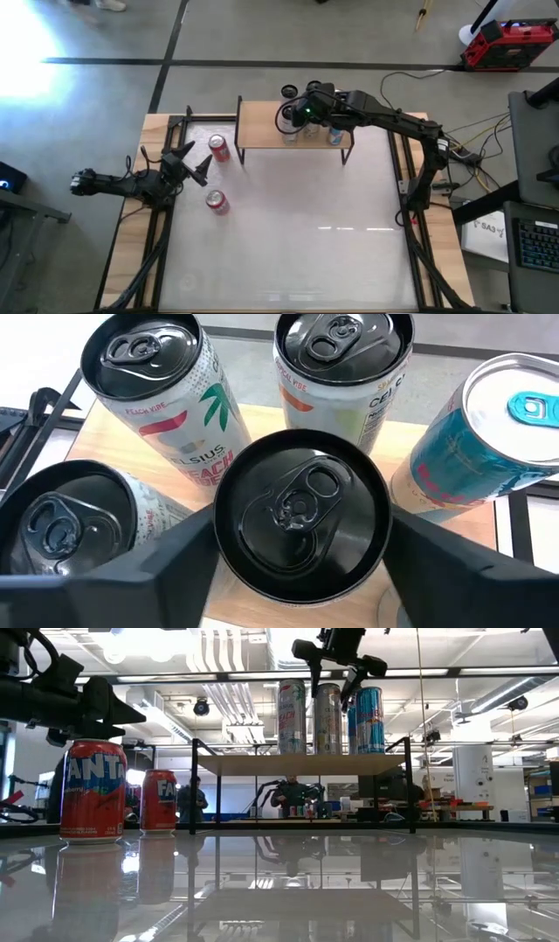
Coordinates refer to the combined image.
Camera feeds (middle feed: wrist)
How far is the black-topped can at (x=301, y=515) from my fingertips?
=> about 23 millimetres
